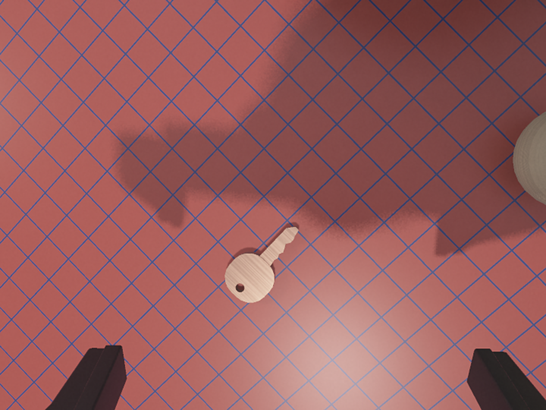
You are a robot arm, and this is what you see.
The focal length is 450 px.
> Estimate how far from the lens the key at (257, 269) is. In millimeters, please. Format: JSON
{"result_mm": 193}
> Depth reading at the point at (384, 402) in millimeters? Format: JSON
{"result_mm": 195}
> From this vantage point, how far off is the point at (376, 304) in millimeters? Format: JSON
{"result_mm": 191}
